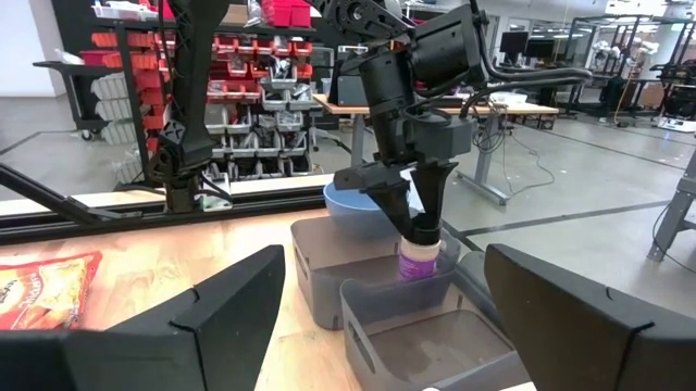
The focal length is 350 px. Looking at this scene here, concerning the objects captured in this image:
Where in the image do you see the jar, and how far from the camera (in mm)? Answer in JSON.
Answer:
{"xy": [417, 261], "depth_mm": 426}

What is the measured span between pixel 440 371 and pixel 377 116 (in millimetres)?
275

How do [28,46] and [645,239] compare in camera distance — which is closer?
[645,239]

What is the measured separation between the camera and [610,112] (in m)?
5.485

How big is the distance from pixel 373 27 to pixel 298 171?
2089 millimetres

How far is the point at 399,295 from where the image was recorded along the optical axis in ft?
1.341

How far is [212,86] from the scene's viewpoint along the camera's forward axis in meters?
2.034

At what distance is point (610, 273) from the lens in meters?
2.023

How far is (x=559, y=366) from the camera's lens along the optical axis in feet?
0.243

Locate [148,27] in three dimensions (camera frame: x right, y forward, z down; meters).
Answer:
(-1.303, 2.242, -1.097)

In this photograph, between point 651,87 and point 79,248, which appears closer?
point 79,248

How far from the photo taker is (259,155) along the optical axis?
2.239m

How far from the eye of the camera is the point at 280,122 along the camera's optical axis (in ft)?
7.244

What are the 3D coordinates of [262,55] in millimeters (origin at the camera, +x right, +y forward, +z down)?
(-517, 2067, -837)

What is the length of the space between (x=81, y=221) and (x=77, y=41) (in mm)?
3612

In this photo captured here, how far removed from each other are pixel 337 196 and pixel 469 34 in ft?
1.194

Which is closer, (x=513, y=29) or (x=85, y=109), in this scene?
(x=85, y=109)

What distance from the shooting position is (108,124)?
2371mm
